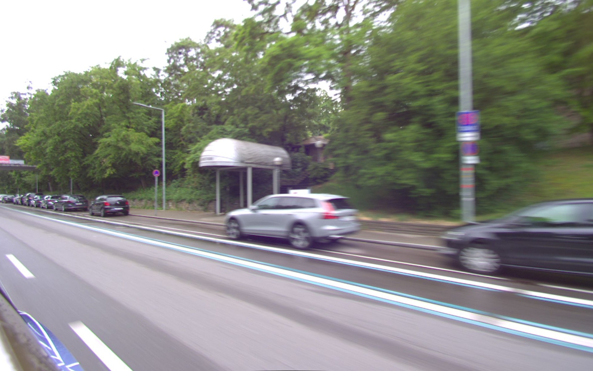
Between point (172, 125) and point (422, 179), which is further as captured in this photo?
point (172, 125)

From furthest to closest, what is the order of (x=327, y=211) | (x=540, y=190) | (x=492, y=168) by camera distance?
(x=540, y=190) → (x=492, y=168) → (x=327, y=211)

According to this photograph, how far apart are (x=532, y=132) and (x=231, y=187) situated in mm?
16355

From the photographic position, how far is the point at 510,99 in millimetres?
9295

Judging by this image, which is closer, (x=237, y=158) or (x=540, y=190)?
(x=540, y=190)

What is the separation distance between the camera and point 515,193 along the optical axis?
12199 millimetres

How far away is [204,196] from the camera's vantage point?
888 inches

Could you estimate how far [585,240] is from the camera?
494 centimetres

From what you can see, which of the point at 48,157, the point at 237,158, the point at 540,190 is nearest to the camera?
the point at 540,190

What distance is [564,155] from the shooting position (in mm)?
14316

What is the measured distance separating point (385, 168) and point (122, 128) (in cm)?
2724

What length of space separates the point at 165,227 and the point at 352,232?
10.2 meters

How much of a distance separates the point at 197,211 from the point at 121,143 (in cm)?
1081

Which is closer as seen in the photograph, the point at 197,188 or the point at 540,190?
the point at 540,190

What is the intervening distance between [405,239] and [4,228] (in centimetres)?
1721

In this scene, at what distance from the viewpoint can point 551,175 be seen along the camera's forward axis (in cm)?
1275

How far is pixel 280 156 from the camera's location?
19571 mm

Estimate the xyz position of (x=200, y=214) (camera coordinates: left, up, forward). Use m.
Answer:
(6.53, -2.10, 21.99)

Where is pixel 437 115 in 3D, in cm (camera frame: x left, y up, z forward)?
(-470, 215, 992)

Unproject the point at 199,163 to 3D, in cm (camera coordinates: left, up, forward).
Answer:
(583, 131, 1945)

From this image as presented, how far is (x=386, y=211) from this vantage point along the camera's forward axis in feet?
43.9

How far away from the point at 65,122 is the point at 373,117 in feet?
106

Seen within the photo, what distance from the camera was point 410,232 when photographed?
1050 centimetres
